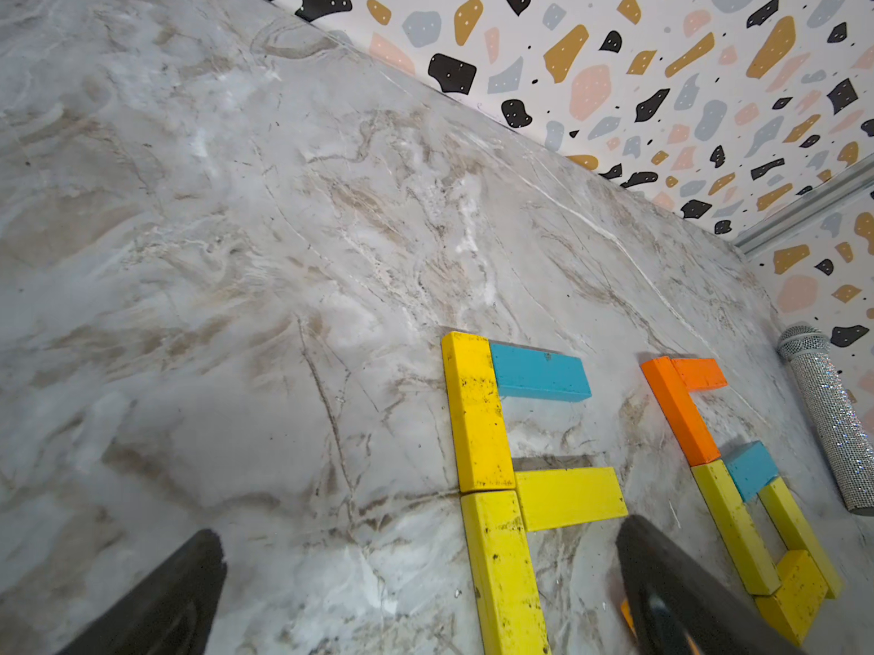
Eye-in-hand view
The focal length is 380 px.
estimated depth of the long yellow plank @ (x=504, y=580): 0.186 meters
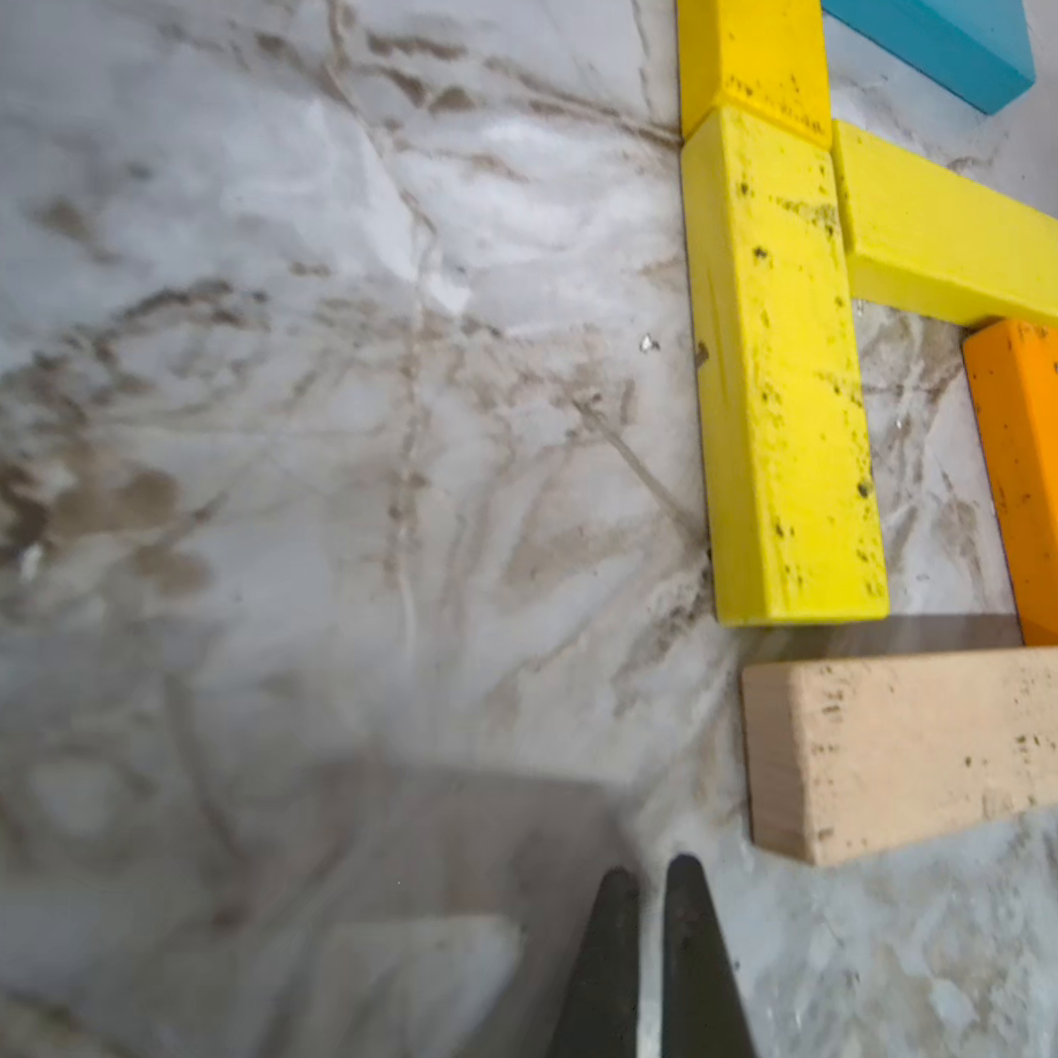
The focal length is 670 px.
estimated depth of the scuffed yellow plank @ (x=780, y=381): 0.116 meters
